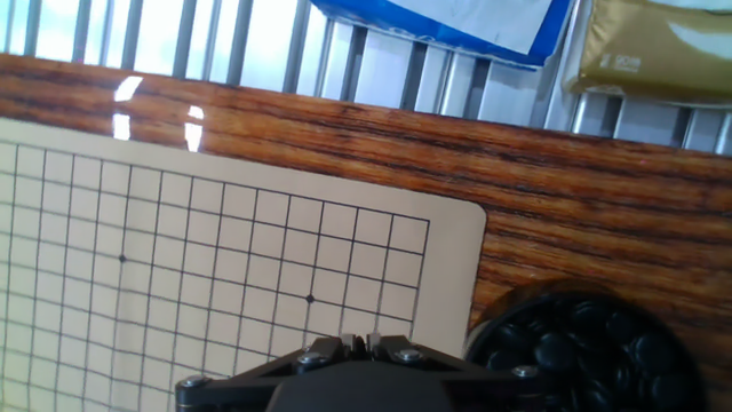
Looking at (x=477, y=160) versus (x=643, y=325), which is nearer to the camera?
(x=643, y=325)

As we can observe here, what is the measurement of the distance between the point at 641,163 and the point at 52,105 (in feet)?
1.308

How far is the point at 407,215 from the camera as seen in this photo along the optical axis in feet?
1.096

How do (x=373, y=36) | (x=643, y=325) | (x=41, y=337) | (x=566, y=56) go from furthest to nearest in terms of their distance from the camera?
(x=41, y=337) → (x=373, y=36) → (x=566, y=56) → (x=643, y=325)

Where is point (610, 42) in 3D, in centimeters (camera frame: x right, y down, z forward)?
(11.7, -7.7, 25.2)

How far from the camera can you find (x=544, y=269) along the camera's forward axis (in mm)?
322

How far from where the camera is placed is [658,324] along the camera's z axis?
0.889 ft

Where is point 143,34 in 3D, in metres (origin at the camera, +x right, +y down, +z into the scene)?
(-0.157, -0.115, 0.360)

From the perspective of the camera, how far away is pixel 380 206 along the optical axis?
33.7cm

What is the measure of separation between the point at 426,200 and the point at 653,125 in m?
0.140

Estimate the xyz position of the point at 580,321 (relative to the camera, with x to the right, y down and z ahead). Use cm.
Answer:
(11.4, 6.5, 28.0)

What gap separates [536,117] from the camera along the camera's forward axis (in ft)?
1.038

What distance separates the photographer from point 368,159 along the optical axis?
1.104ft

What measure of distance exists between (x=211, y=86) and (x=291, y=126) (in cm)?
6.3

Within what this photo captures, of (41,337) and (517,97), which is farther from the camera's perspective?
(41,337)

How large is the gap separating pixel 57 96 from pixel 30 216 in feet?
0.303

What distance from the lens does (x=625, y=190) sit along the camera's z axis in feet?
1.014

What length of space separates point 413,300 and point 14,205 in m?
0.306

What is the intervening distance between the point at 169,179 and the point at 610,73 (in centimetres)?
28.4

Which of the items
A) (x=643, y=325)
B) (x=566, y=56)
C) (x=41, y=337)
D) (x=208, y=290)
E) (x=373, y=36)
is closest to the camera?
(x=643, y=325)

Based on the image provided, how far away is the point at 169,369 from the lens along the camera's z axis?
0.377 metres

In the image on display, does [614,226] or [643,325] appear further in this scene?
[614,226]

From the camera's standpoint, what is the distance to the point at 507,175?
0.321 m
